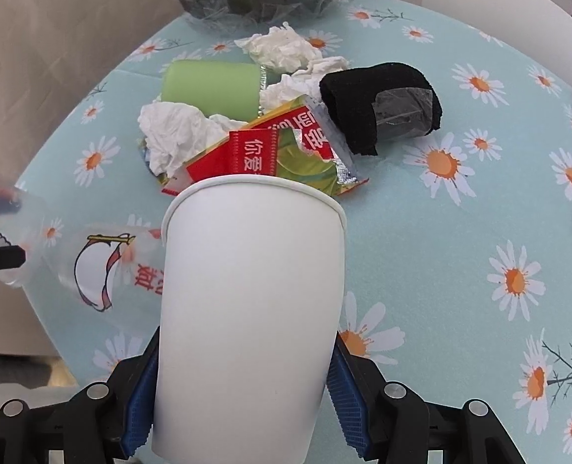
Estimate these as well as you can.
If I'm looking through this camera, how far away is pixel (213, 414)? Round it. Answer: 7 centimetres
If I'm looking through this camera, how far away is pixel (383, 409)? Round it. Answer: 7 centimetres
Checking: how far is pixel (458, 129) from my camera right now? Round it. Answer: 22 centimetres
depth from camera for pixel (310, 133)
Round it. Answer: 18 centimetres
How far does pixel (383, 409) sit from pixel (213, 414)? Round it. Answer: 5 centimetres
How far do you reckon pixel (458, 129) is from pixel (426, 377)? Round it. Answer: 20 centimetres
If I'm looking through this camera, how far away is pixel (235, 391)? Round it. Answer: 7 centimetres
Tell me how far into the scene pixel (426, 377) sits, measured from the camera. Round it. Answer: 16 centimetres
